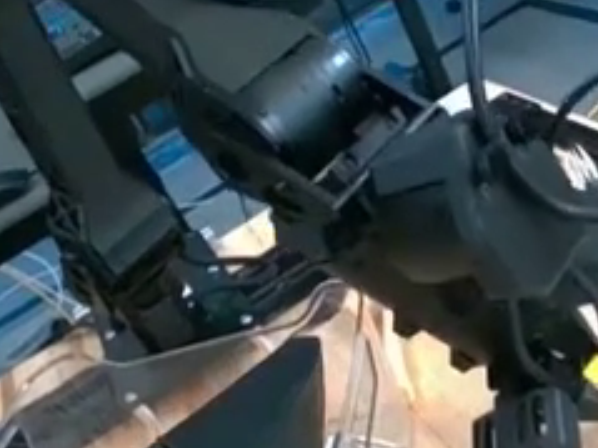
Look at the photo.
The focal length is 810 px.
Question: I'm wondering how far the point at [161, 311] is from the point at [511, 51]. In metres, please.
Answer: 2.59m.

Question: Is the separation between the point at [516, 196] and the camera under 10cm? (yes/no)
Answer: No.

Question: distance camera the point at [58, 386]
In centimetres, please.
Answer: 72cm.

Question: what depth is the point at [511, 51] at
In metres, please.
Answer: 2.98m.

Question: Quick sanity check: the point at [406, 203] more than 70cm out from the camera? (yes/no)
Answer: No.

